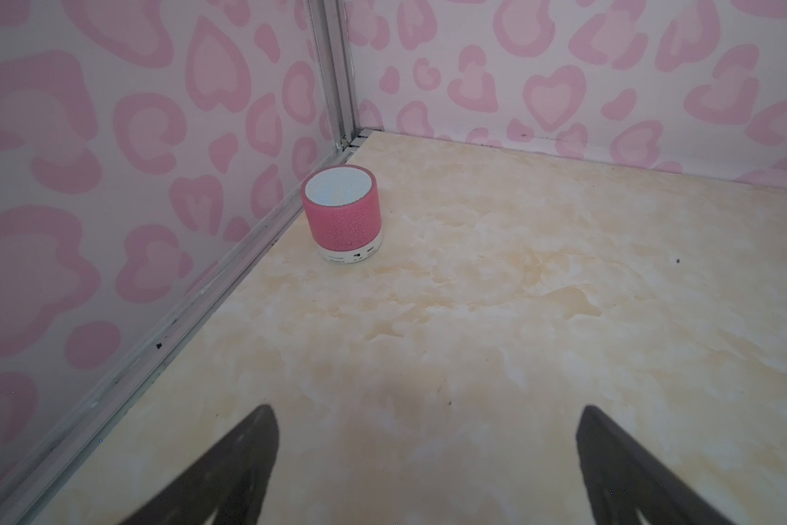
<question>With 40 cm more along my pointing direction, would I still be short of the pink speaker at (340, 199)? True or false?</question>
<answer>false</answer>
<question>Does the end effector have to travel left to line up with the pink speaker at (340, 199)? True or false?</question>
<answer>true</answer>
